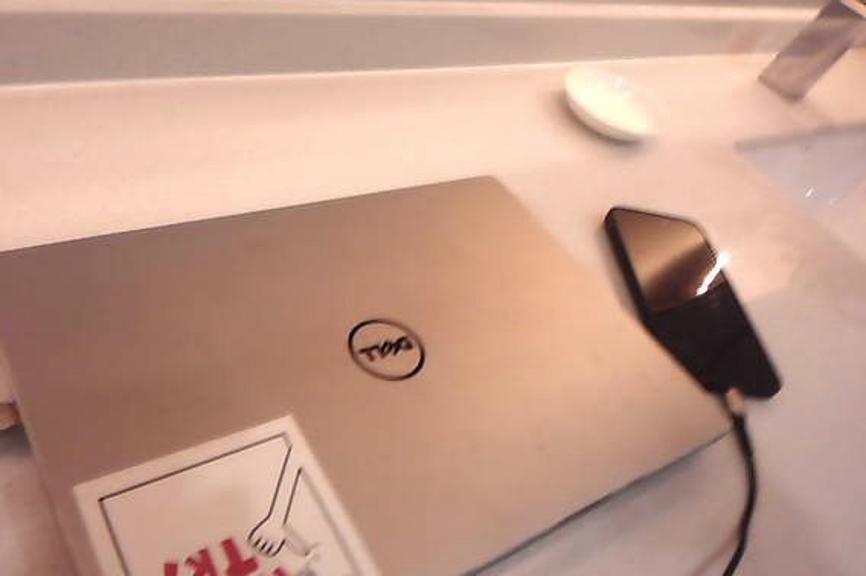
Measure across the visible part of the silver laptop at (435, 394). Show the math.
Real size ≈ 32.6 cm
Edge pixels: (37, 457), (670, 358)
Apparent size = √((670 - 37)² + (457 - 358)²) = 641 px
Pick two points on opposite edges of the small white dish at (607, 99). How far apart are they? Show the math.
Real size ≈ 9.4 cm
Edge pixels: (566, 88), (660, 123)
Apparent size = √((660 - 566)² + (123 - 88)²) = 100 px
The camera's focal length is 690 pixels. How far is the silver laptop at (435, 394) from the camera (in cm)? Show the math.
Distance from the camera = focal length · real size / apparent size = 690 · 32.6 / 641 = 35.1 cm
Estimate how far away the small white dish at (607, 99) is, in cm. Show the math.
Distance from the camera = focal length · real size / apparent size = 690 · 9.4 / 100 = 64.9 cm
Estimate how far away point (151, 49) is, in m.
0.46
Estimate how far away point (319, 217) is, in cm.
40.1
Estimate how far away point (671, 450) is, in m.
0.35
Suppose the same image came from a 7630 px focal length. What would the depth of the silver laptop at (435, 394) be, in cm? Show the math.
Distance from the camera = focal length · real size / apparent size = 7630 · 32.6 / 641 = 388.0 cm
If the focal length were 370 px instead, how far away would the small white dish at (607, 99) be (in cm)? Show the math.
Distance from the camera = focal length · real size / apparent size = 370 · 9.4 / 100 = 34.8 cm
